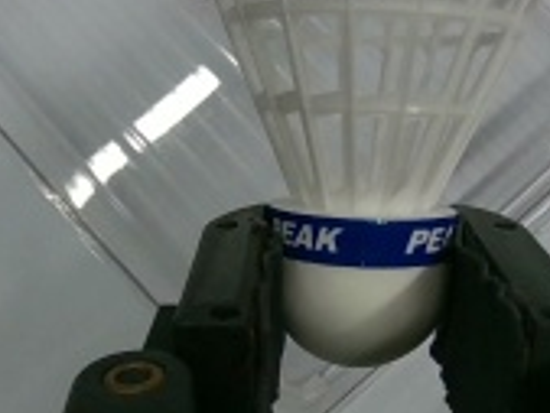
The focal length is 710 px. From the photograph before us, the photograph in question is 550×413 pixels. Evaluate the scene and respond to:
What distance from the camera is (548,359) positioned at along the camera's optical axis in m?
0.07

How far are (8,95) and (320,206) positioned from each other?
0.18 meters

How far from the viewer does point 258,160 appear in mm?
236

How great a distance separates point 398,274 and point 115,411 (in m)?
0.04

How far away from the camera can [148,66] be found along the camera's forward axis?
0.24 m

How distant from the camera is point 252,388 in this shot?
0.256 feet

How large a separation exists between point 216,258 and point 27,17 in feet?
0.62

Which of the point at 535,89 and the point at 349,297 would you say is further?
the point at 535,89

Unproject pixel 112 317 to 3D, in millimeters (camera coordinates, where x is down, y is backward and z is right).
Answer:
(36, -232, -53)

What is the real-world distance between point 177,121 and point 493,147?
0.10 metres

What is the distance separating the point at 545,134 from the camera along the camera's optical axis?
0.765 feet

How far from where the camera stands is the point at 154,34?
245 millimetres

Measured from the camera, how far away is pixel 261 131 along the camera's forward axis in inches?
9.38

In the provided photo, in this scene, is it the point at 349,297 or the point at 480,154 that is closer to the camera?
the point at 349,297

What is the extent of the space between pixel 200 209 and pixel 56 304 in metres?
0.06

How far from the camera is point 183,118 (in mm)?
240

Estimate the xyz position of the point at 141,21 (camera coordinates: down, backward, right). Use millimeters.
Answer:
(-63, -246, -45)

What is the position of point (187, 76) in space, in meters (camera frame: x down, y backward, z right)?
(-0.044, -0.243, -0.029)

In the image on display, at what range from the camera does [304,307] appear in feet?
0.32

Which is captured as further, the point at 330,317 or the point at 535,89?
the point at 535,89

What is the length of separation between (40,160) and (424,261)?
0.587 feet
